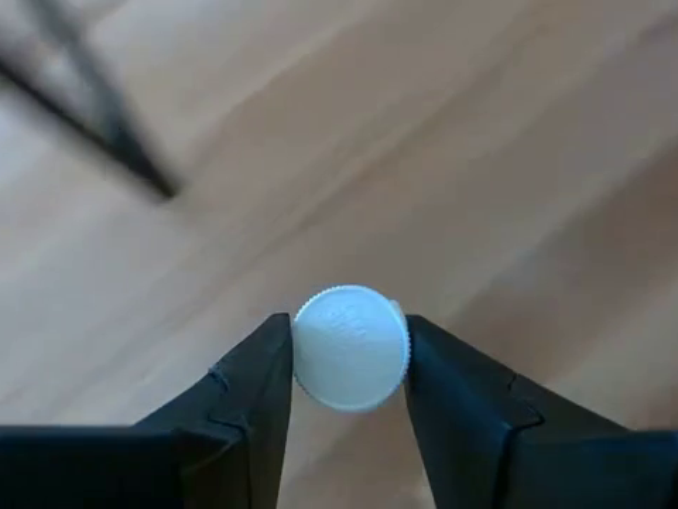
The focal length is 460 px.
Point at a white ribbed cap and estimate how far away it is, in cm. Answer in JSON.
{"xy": [352, 337], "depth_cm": 9.6}
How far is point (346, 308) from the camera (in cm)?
9.7
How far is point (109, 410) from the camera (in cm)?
19.1
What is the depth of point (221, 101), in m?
0.216
